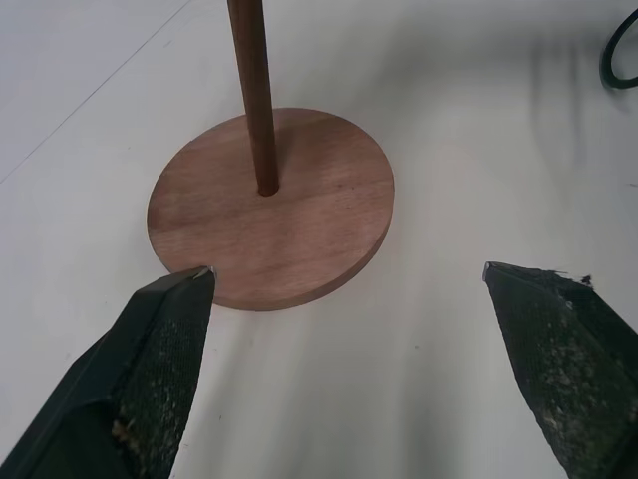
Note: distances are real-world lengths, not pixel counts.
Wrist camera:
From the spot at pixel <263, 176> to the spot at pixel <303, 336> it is 8.6 cm.
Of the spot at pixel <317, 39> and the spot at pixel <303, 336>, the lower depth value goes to the spot at pixel <303, 336>.
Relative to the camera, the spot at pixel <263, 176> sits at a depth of 20.9 cm.
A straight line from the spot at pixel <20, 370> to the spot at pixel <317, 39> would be 29.6 cm long.
